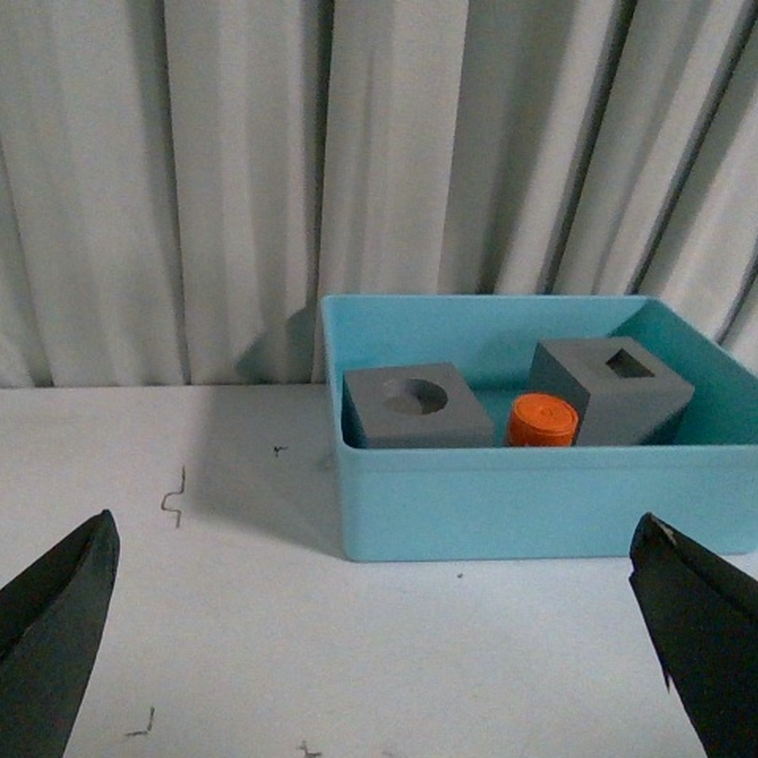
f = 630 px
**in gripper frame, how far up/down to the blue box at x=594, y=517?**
down by 21.1cm

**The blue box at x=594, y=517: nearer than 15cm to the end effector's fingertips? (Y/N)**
N

